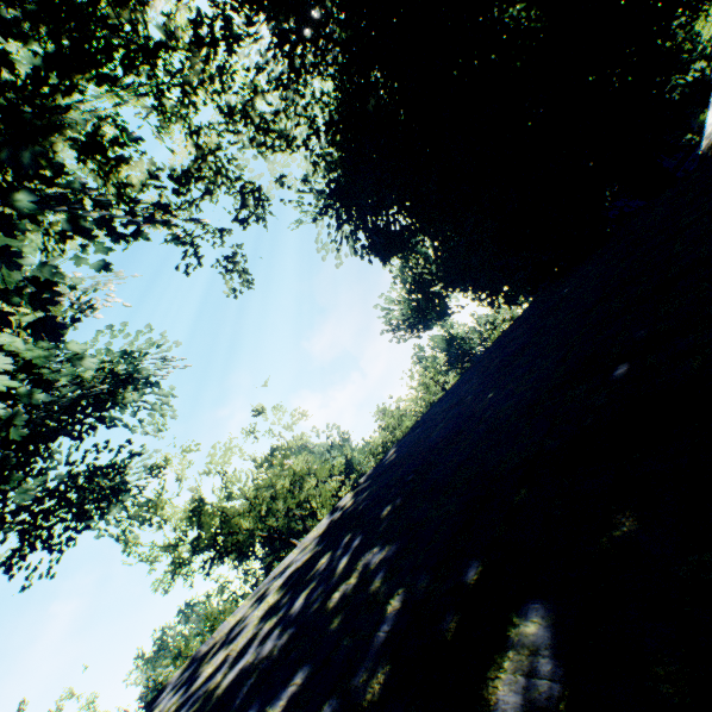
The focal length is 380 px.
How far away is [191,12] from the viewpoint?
8034mm

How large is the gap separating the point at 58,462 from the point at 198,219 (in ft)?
71.8

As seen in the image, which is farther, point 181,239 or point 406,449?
point 181,239

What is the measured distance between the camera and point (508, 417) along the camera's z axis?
164 inches

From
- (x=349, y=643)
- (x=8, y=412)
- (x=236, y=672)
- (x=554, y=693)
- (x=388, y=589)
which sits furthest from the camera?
(x=8, y=412)

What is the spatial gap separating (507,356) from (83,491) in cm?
2265

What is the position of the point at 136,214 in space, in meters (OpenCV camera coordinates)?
(-4.44, -2.87, 7.83)

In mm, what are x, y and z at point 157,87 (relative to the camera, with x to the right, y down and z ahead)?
(-3248, -4430, 6307)

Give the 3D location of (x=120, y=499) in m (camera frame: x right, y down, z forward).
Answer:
(-12.61, 7.72, 20.97)

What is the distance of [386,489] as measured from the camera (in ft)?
17.1

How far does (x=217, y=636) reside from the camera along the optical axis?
4880mm

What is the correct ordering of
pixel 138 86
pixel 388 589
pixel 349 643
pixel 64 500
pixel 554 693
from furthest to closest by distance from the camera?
1. pixel 64 500
2. pixel 138 86
3. pixel 388 589
4. pixel 349 643
5. pixel 554 693

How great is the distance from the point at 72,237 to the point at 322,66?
1226 centimetres

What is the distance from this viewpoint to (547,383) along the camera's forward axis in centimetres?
423

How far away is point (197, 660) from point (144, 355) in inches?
881

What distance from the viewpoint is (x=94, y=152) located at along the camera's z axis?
649 cm

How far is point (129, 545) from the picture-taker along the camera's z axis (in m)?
24.9

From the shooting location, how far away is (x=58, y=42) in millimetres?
6114

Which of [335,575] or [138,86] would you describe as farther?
[138,86]

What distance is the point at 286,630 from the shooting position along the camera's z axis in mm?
3443

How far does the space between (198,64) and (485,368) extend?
7.10m

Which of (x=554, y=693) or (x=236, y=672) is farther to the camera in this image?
(x=236, y=672)

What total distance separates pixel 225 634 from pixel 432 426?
4.15 m
